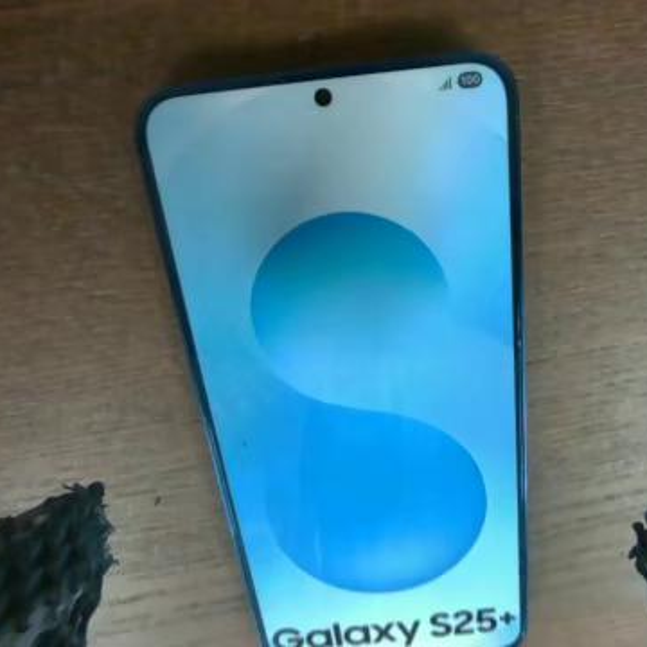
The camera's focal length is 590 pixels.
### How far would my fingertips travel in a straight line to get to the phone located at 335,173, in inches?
2.7 in.

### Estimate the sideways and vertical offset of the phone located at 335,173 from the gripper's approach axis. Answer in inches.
0.4 in to the left; 1.9 in up.

